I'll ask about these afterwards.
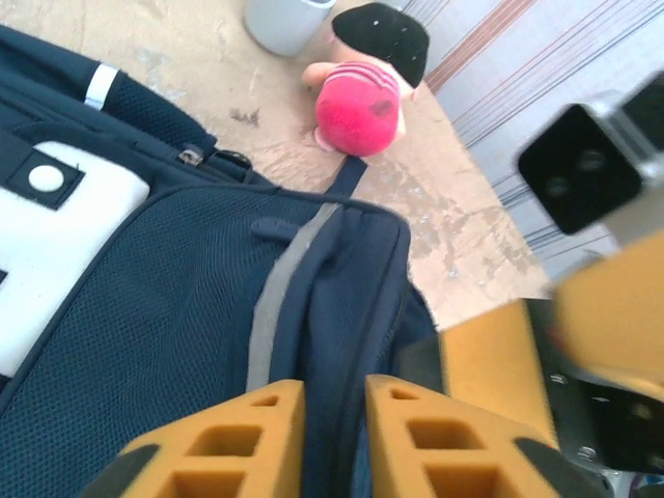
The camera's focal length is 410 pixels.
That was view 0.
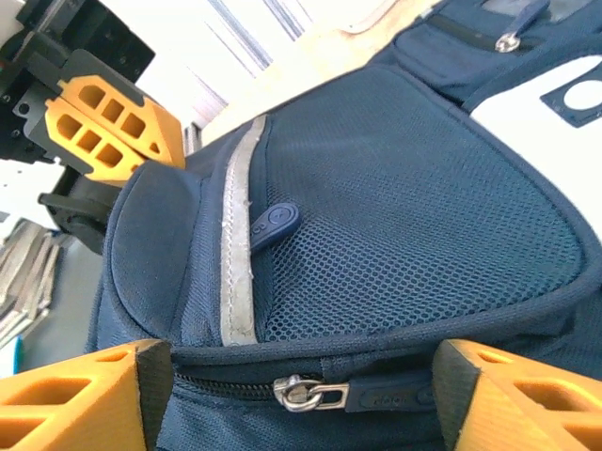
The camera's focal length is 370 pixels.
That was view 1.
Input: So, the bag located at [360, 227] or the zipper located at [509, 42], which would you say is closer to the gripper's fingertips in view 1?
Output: The bag
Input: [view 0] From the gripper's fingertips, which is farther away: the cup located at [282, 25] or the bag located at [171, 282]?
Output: The cup
